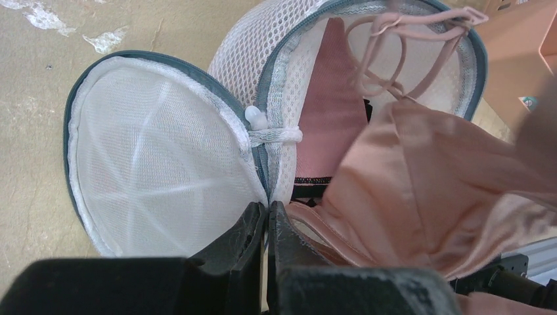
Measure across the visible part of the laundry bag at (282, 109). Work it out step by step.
True size ≈ 28.7 cm
Opposite edges: (68, 183), (480, 41)
Size in the image = √((480 − 68)² + (183 − 41)²) = 436 px
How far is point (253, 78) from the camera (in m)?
0.142
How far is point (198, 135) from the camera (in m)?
0.146
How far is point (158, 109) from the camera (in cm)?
15.3
